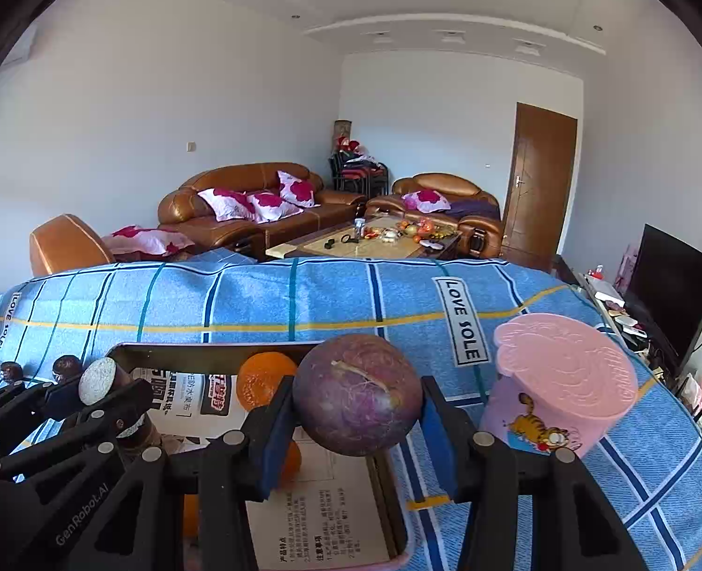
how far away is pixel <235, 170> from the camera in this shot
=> Somewhere near 247.2 cm.
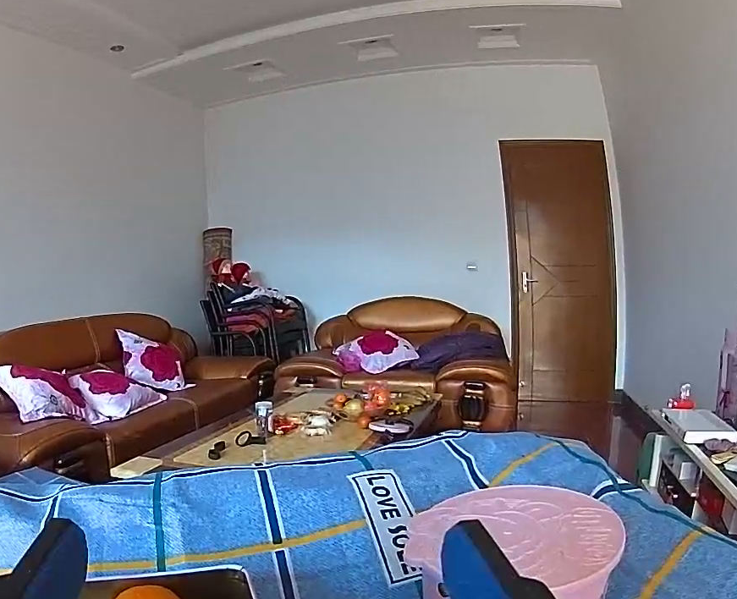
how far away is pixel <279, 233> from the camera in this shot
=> Somewhere near 445.0 cm.
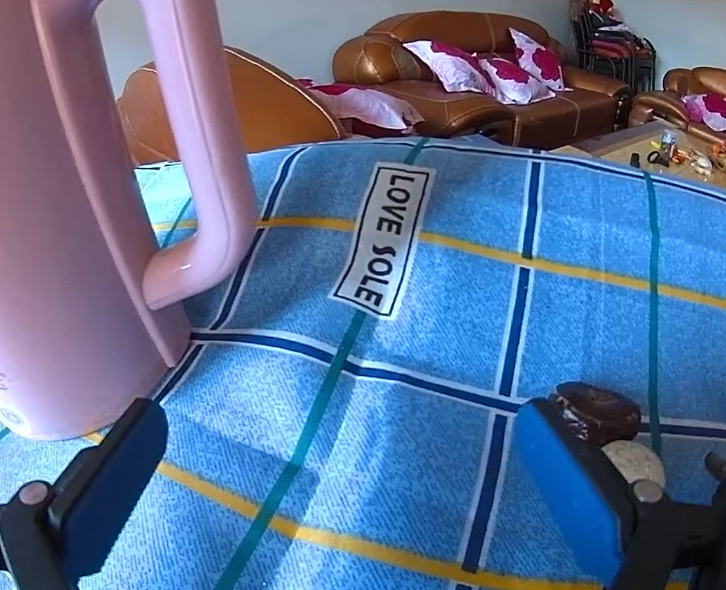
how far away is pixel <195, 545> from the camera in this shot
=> Somewhere near 12.4 cm.
